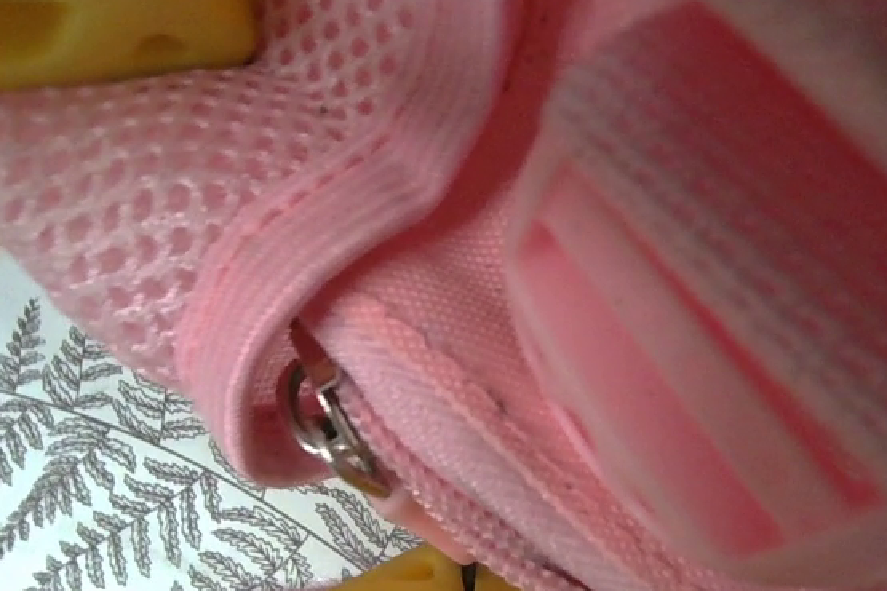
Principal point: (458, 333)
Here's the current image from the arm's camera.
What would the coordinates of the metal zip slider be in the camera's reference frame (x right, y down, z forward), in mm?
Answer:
(-12, 9, 56)
